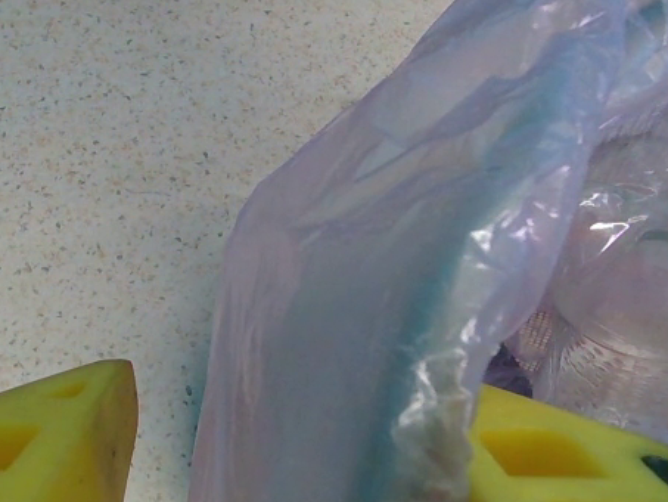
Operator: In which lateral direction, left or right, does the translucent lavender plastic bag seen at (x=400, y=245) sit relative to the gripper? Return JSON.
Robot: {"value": "right"}
